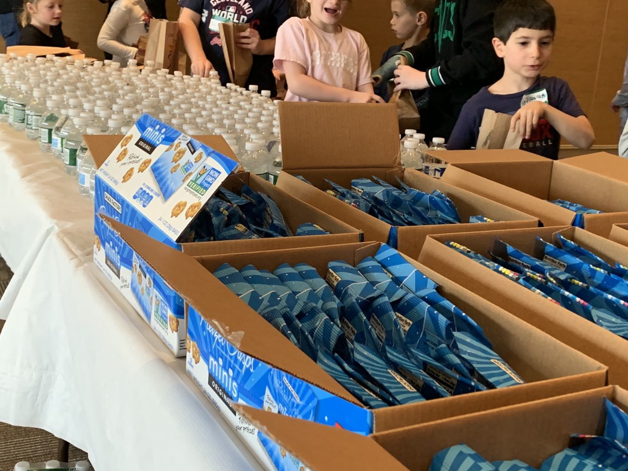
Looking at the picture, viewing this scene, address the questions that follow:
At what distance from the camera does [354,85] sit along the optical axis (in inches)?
104

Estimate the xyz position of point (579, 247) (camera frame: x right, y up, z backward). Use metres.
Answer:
(0.39, -0.02, -1.13)

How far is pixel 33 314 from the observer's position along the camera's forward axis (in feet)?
4.20

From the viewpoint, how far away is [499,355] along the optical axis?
33.5 inches

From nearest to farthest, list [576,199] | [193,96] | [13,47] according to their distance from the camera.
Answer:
[576,199] → [193,96] → [13,47]

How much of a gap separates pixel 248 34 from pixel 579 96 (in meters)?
4.21

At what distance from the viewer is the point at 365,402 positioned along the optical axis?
716 millimetres

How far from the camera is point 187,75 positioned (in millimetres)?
2701

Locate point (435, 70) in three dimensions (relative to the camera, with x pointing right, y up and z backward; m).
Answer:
(0.40, 0.54, -2.55)

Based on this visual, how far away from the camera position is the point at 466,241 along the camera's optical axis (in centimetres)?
111

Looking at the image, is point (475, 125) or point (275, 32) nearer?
point (475, 125)

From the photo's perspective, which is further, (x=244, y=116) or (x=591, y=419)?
(x=244, y=116)

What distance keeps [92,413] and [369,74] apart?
1867 mm

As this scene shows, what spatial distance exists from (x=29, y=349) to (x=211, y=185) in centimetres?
51

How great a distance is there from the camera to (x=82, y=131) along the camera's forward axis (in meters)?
1.64

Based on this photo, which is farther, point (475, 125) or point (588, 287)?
point (475, 125)

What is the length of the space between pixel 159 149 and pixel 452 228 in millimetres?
438

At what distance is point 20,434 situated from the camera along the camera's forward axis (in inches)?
80.2

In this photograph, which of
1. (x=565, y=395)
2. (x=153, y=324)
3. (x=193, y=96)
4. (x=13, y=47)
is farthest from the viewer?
(x=13, y=47)

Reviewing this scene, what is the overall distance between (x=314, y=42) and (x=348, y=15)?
287 centimetres

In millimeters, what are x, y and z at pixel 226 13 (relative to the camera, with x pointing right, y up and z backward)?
(-337, 860, -3029)

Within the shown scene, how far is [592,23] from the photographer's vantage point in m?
6.16

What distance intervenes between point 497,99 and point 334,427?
1.74 metres
